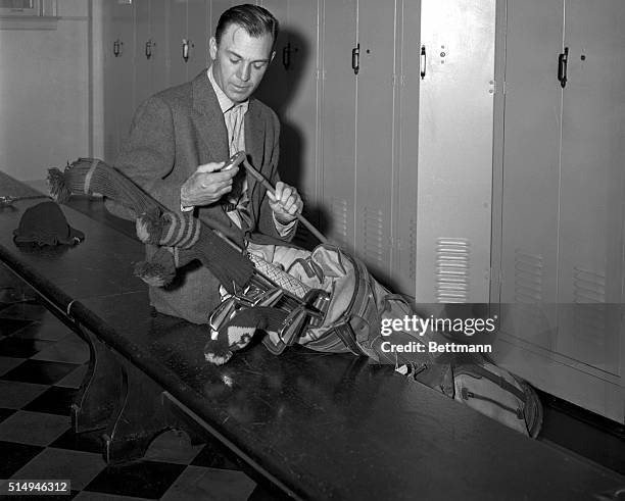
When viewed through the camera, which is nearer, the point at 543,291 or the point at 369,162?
the point at 543,291

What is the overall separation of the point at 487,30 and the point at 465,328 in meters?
1.48

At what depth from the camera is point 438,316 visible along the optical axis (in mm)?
4398

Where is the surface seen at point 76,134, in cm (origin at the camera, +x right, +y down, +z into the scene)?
(-220, -108, 848)

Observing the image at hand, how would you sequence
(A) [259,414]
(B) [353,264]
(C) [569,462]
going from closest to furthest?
(C) [569,462] → (A) [259,414] → (B) [353,264]

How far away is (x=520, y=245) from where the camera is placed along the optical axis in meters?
4.04

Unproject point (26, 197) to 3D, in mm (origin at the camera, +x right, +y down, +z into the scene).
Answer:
(-1529, -283, 4863)

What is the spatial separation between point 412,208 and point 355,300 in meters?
2.10

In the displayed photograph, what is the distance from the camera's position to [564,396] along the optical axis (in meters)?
3.90

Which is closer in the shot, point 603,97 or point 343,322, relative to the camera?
point 343,322

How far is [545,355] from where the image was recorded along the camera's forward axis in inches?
156

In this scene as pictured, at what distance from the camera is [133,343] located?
255 centimetres

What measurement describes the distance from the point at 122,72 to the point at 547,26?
494cm

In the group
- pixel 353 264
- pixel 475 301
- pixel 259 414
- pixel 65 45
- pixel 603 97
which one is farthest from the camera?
pixel 65 45

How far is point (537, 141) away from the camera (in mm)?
3883

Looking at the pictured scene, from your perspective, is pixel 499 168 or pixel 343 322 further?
pixel 499 168

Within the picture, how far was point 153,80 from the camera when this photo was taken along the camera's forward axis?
7.37 metres

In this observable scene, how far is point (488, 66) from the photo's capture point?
4.11m

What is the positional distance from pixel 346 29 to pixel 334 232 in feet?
3.64

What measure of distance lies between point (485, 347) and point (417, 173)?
88cm

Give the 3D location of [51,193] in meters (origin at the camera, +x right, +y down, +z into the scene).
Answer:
(-0.68, -0.15, 2.38)

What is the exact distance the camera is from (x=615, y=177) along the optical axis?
11.6 ft

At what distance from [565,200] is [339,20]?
5.64 ft
